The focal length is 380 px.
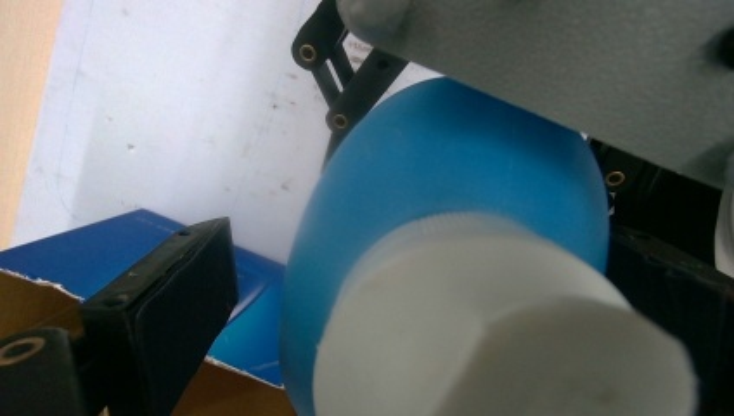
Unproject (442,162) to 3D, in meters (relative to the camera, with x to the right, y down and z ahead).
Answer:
(0.015, -0.009, 0.073)

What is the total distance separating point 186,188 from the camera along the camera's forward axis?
0.373 m

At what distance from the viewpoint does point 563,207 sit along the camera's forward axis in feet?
0.241

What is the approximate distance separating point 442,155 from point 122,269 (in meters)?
0.279

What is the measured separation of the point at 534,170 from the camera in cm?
7.4

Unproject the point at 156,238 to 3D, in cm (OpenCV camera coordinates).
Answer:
(-18.7, 2.6, 33.2)

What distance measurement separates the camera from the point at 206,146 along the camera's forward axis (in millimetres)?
363

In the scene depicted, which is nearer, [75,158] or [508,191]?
[508,191]

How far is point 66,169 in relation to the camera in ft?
1.221

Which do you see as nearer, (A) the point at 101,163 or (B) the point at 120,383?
(B) the point at 120,383

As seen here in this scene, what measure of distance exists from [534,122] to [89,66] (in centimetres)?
41.9

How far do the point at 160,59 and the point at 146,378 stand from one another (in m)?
0.363

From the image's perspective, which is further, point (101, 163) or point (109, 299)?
point (101, 163)

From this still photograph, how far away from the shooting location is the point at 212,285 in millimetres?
87

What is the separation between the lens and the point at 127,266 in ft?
0.906

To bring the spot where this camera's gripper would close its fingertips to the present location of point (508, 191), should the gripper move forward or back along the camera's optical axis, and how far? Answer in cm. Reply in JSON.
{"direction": "back", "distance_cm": 4.2}

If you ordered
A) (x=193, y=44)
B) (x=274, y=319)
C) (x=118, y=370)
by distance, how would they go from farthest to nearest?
(x=193, y=44)
(x=274, y=319)
(x=118, y=370)

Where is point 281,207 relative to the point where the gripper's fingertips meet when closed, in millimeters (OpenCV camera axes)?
(-95, -9, 260)

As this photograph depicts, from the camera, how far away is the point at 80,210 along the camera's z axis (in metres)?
0.382

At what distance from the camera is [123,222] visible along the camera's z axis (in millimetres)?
336

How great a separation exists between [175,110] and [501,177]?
14.30 inches

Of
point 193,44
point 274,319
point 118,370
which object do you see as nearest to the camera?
point 118,370

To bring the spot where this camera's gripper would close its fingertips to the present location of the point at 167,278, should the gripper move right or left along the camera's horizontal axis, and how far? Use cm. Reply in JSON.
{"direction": "left", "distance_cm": 4.8}

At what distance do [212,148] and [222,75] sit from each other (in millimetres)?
69

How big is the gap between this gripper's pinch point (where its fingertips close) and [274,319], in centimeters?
20.9

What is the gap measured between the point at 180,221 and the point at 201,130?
95 millimetres

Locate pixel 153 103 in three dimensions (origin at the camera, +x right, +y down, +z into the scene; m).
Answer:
(-0.204, -0.100, 0.356)
